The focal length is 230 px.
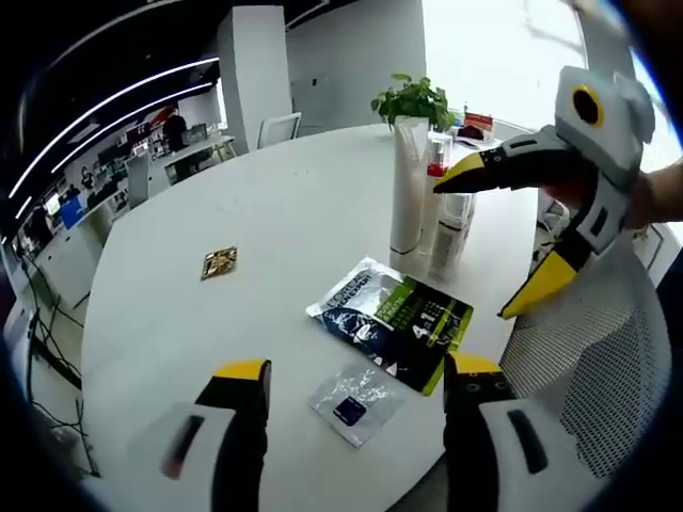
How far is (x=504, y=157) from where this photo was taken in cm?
12.8

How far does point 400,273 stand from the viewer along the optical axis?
0.931ft

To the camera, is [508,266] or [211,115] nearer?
[508,266]

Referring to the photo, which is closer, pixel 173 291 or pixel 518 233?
pixel 173 291

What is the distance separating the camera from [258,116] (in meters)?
2.27

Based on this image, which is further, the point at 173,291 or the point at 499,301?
the point at 173,291

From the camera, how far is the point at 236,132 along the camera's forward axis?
2.38 m

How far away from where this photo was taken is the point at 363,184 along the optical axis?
0.53m

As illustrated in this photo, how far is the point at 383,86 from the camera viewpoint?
2140 mm

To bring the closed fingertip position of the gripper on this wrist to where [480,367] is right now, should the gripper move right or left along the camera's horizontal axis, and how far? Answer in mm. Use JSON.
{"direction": "right", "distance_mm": 68}

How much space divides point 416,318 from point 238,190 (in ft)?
1.88

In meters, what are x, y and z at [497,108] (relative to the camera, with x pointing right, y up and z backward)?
(1.525, 1.478, -1.506)

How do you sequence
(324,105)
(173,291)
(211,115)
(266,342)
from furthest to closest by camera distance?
(211,115), (324,105), (173,291), (266,342)

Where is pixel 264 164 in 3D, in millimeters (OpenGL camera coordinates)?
(-307, 340, -758)

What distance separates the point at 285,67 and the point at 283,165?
8.634 ft

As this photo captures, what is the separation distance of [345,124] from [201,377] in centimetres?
328.3

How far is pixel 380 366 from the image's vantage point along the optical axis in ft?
0.64

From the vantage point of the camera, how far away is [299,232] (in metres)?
0.38

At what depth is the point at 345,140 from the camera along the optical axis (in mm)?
975

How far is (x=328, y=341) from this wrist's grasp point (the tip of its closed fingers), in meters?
0.11

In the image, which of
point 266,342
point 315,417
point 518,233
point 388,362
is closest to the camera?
point 315,417

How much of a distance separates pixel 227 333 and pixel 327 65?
351.0 cm

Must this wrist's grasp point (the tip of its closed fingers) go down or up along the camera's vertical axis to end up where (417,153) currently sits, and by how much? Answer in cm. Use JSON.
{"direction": "up", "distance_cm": 15.3}

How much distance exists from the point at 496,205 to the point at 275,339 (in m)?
0.52

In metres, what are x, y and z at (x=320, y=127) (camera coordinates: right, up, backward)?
(-0.394, 1.989, -3.091)

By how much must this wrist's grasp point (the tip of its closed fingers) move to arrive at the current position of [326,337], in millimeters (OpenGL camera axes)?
(-19, -36, -102)

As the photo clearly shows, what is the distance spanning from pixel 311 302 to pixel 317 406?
12.6 centimetres
